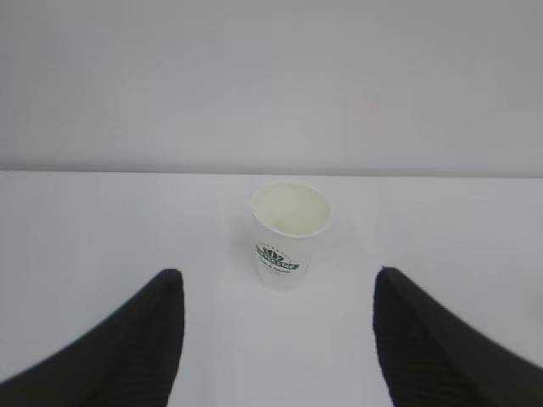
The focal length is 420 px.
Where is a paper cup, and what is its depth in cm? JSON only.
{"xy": [291, 211], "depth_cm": 50.0}
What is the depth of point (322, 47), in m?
0.548
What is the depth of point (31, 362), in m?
0.418
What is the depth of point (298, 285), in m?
0.509
